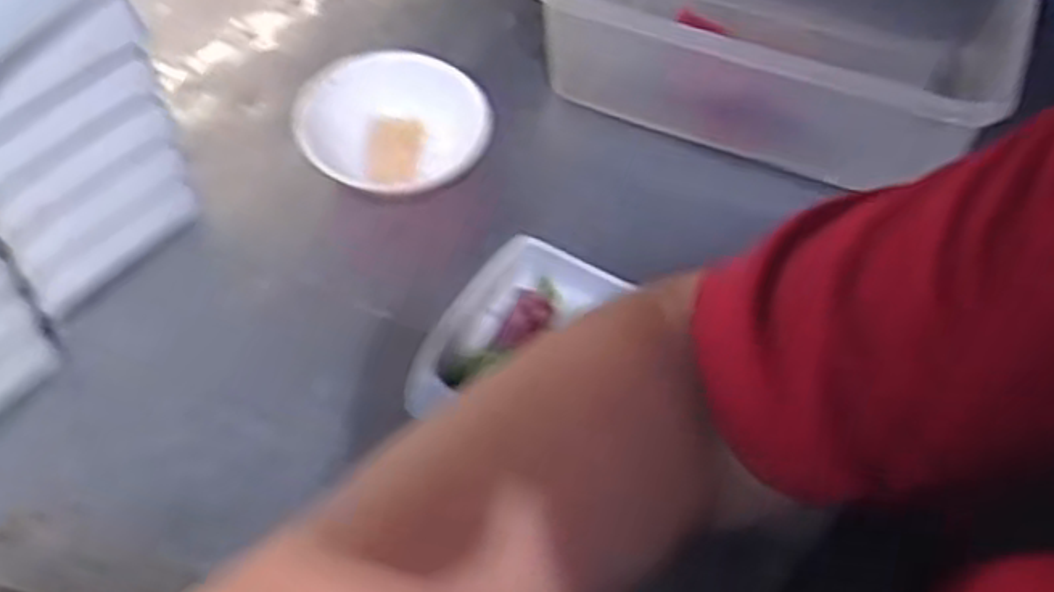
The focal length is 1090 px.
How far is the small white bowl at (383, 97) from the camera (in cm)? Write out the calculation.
Opposite edges: (290, 122), (493, 122)
Actual span ≈ 13.9 cm
Span in pixels = 493 − 290 = 203 px
Distance = focal length × actual span / span in pixels = 1090 × 13.9 / 203 = 74.6 cm
